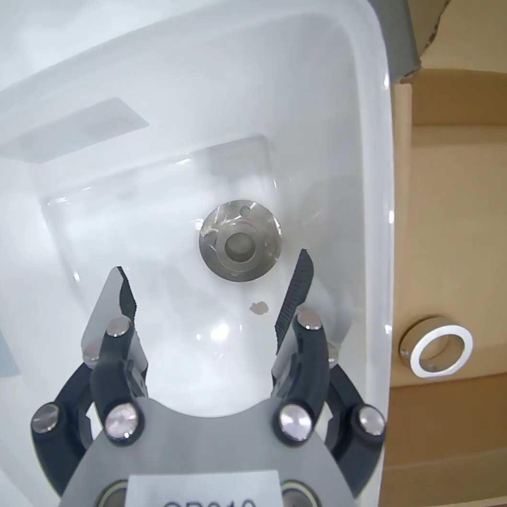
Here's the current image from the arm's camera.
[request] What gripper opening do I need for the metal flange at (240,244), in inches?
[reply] Approximately 2.4 in.
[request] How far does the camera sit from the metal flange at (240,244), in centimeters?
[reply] Approximately 17.1 cm.
